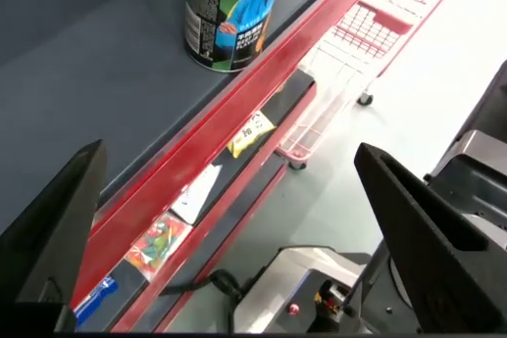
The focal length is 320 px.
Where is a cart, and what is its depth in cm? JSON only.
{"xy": [400, 9], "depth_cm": 67.7}
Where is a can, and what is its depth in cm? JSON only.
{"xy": [228, 9], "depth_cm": 21.8}
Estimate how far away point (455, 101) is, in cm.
160.4
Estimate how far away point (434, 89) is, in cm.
163.0
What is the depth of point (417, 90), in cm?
161.2
